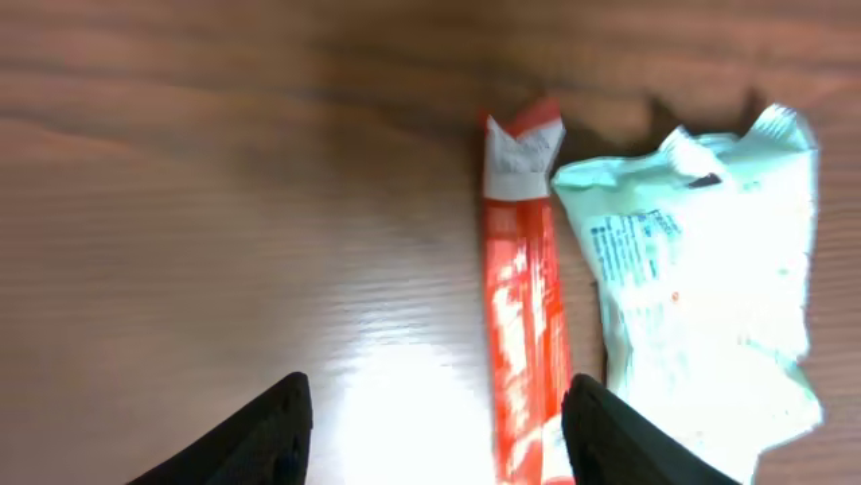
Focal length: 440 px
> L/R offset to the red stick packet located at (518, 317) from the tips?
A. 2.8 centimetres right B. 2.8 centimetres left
A. 2.8 centimetres right
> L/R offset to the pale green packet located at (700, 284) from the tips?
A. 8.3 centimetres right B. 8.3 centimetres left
A. 8.3 centimetres right
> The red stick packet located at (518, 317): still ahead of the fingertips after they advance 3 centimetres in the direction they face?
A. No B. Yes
B. Yes
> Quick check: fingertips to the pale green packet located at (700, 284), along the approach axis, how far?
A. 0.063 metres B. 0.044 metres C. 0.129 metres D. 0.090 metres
B. 0.044 metres
